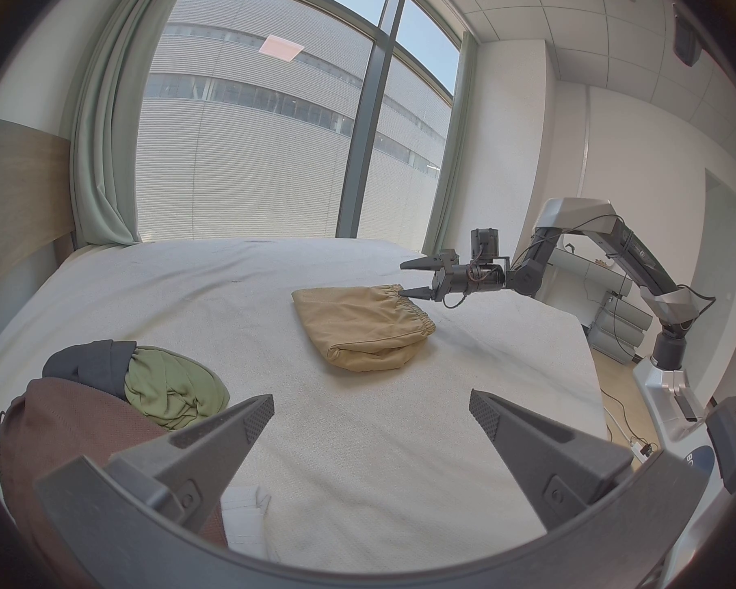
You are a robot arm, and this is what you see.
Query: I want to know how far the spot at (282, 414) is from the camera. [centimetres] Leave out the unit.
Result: 22.0
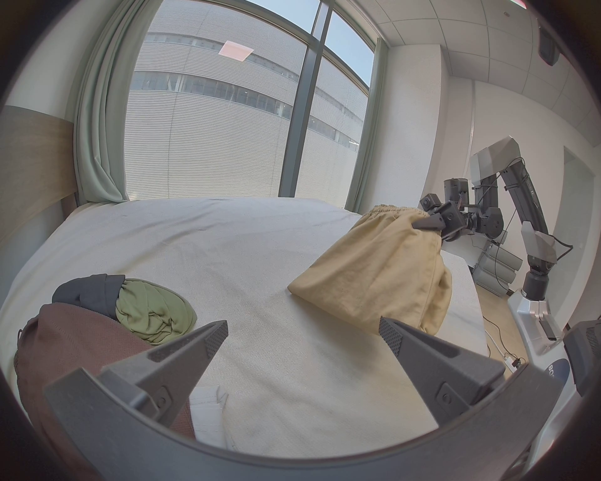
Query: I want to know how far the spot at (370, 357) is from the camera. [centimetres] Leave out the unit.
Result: 21.3
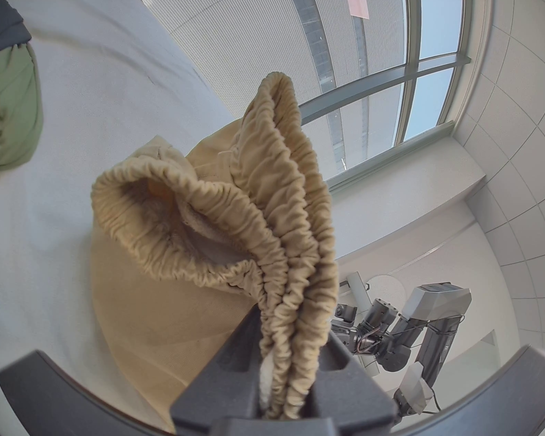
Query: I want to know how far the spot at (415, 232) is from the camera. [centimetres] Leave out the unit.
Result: 217.7
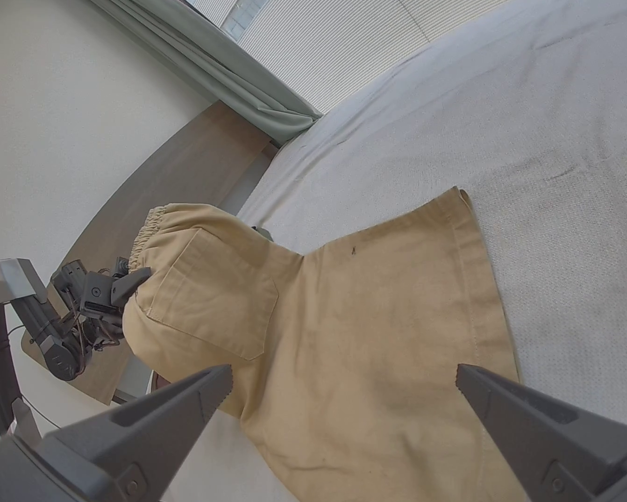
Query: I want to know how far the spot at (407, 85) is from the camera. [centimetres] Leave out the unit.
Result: 52.6
